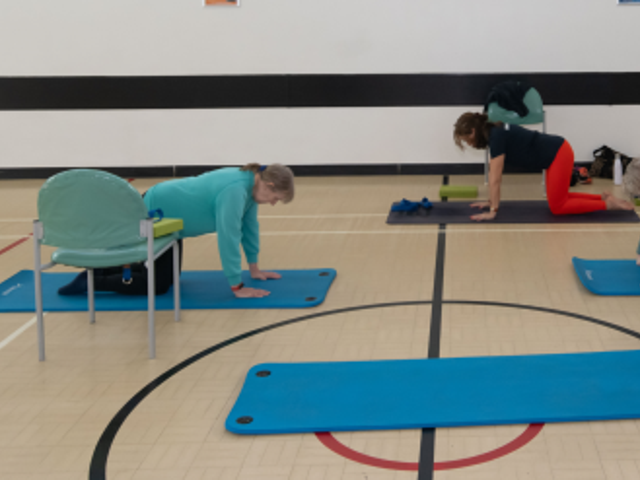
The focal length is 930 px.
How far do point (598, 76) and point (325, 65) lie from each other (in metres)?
2.67

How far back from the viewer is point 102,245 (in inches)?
155

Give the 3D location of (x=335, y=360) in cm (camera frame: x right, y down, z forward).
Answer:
(7, 48, 374)

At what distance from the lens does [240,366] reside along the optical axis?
148 inches

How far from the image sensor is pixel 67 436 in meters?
3.19

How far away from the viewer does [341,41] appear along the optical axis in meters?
9.16

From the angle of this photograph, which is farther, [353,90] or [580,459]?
[353,90]

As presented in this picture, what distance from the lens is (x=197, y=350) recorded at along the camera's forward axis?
3979 mm

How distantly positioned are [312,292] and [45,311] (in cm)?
123

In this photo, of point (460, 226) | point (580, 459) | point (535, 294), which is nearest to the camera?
point (580, 459)

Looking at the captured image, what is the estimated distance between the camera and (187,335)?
13.8ft

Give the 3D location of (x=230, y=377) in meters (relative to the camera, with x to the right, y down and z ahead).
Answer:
(-0.33, 0.52, 3.63)

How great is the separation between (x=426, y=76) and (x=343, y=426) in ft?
21.5

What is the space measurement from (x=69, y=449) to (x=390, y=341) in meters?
1.38

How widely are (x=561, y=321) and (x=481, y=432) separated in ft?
4.25

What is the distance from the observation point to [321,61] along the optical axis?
9241 mm

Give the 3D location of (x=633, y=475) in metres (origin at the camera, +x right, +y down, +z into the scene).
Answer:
(0.90, 0.68, 2.59)

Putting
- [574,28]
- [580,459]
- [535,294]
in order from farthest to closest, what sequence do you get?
1. [574,28]
2. [535,294]
3. [580,459]

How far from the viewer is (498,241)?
5.97 m

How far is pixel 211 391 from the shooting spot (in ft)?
11.5

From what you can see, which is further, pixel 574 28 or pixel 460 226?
pixel 574 28

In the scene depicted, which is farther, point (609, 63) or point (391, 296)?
point (609, 63)

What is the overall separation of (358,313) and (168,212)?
1037 millimetres
